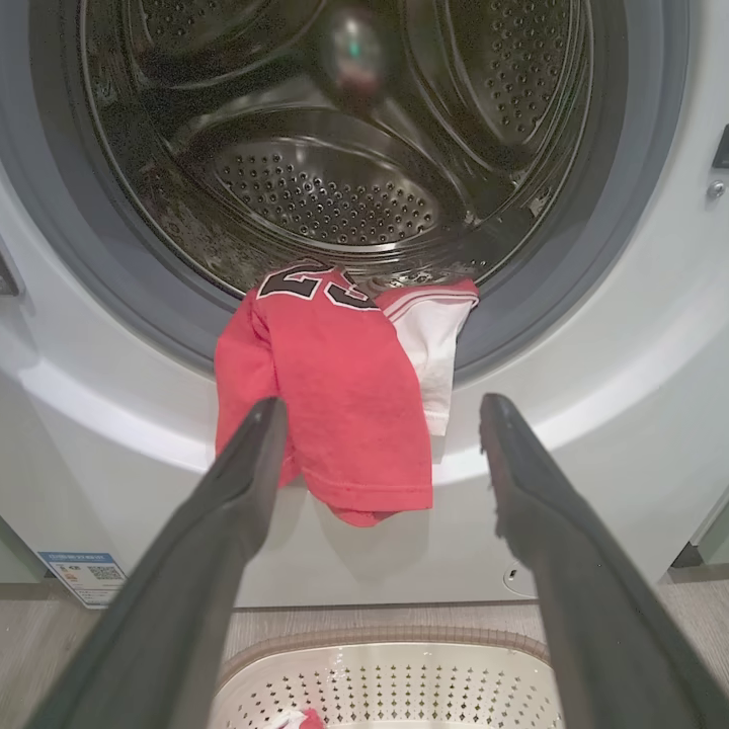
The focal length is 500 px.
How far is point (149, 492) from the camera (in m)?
0.39
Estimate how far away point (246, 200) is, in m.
0.63
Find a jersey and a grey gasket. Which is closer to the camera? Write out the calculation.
Jersey: at (340, 405), depth: about 31.9 cm
Grey gasket: at (76, 243), depth: about 27.4 cm
Compare the depths: 27.4 < 31.9
Closer: grey gasket
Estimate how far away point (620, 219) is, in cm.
27.1
